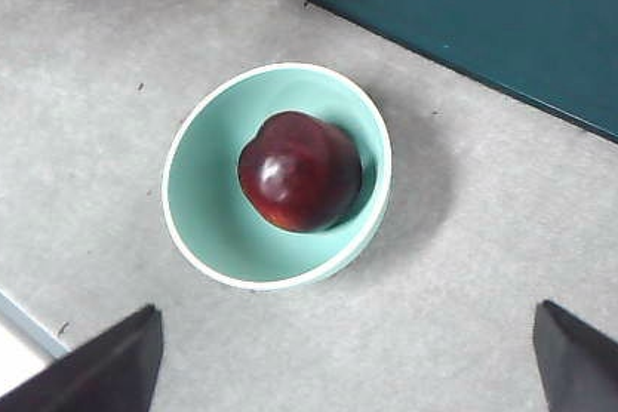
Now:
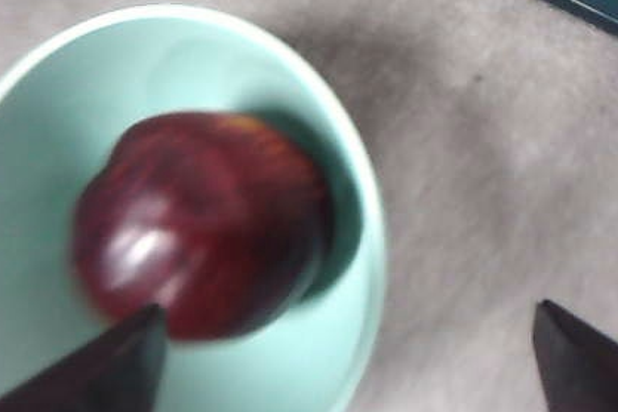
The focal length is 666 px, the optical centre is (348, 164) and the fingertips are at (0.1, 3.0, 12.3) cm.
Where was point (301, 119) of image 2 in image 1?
[346, 126]
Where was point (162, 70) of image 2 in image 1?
[278, 99]
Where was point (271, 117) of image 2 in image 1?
[331, 125]
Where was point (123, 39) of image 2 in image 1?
[261, 82]
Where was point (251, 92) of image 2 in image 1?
[322, 112]
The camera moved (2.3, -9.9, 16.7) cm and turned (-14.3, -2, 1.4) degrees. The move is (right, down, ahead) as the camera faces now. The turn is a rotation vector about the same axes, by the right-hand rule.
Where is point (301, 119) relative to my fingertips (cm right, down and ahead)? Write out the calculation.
In image 1: (346, 126)
Lens distortion: small
Without the rotation = (346, 126) rotated by (14.3, 2, -1.4) degrees = (367, -47)
Disparity in y = -47 - 119 = -166 px
Pixels from centre = -47 - 164 = -211 px
Depth = (focal length × move down - pixels from centre × move ahead) / disparity = (666 × (-9.9) - (-211) × 16.7) / (-166) = (-6593.4 - (-3523.7)) / (-166) = -3069.7 / (-166) = 18.5 cm
Right of the camera = (x - centre x) × depth / focal length = (301 - 348) × 18.5 / 666 = -1.3 cm
Down from the camera = (y - centre y) × depth / focal length = (119 - 164) × 18.5 / 666 = -1.2 cm
Offset = (right, down, depth) - fingertips = (-1.3, -1.2, 18.5) - (0.1, 3.0, 12.3) = (-1.4, -4.2, 6.2) cm
Between the fingers? no
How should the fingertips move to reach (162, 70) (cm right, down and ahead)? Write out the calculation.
In image 1: (278, 99)
Lens distortion: small
Without the rotation = (278, 99) rotated by (14.3, 2, -1.4) degrees = (294, -75)
Disparity in y = -75 - 70 = -145 px
Pixels from centre = -75 - 164 = -239 px
Depth = (focal length × move down - pixels from centre × move ahead) / disparity = (666 × (-9.9) - (-239) × 16.7) / (-145) = (-6593.4 - (-3991.3)) / (-145) = -2602.1 / (-145) = 17.9 cm
Right of the camera = (x - centre x) × depth / focal length = (162 - 348) × 17.9 / 666 = -5.0 cm
Down from the camera = (y - centre y) × depth / focal length = (70 - 164) × 17.9 / 666 = -2.5 cm
Offset = (right, down, depth) - fingertips = (-5.0, -2.5, 17.9) - (0.1, 3.0, 12.3) = (-5.1, -5.5, 5.6) cm
Between the fingers? no
